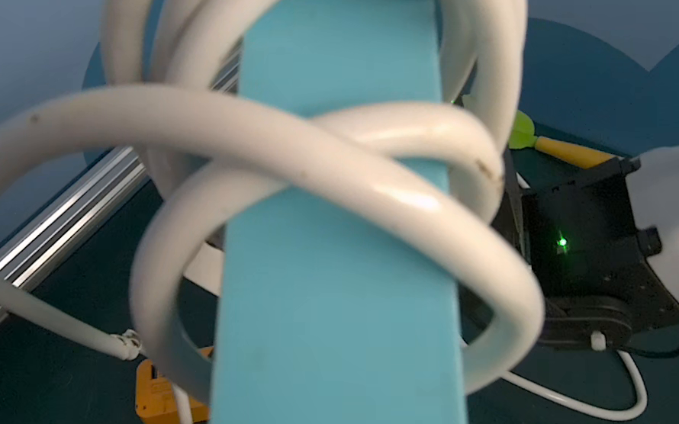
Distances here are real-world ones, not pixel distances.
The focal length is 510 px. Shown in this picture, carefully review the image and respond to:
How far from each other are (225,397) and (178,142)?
30 millimetres

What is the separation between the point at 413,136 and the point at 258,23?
0.027m

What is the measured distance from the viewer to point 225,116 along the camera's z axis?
6.3cm

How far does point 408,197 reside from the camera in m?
0.065

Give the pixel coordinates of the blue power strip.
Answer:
(333, 323)

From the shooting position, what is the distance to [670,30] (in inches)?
21.67

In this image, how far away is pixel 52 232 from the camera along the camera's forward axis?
1.512ft

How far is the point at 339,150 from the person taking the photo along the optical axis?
0.208 ft

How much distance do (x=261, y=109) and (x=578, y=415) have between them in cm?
47.9

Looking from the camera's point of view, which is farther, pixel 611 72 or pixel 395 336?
pixel 611 72

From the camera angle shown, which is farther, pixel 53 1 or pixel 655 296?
pixel 53 1

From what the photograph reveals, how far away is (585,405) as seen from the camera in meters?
0.458

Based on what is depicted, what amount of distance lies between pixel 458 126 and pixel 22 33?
453mm

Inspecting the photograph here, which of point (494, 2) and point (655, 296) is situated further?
point (655, 296)

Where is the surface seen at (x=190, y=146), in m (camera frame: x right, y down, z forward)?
(-0.019, -0.008, 0.066)

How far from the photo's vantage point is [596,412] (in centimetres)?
45.2

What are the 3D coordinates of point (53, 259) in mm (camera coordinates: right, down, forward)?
(-263, 40, 470)

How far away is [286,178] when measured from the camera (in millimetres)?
65
